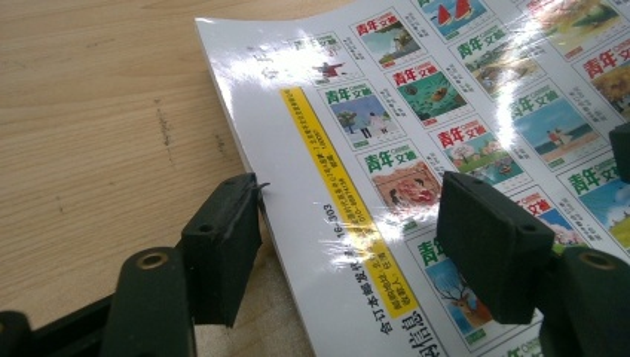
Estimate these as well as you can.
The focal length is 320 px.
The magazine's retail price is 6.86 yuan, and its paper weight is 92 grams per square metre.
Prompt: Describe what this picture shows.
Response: A glossy magazine printed with rows of small colourful cover pictures and a yellow strip of text lies on a light wood surface, with black gripper fingers in the foreground.

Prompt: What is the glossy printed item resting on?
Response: It is resting on a light wooden surface.

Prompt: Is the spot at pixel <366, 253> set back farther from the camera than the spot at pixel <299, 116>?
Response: no

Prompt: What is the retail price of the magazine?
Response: The magazine's retail price is 6.86 yuan.

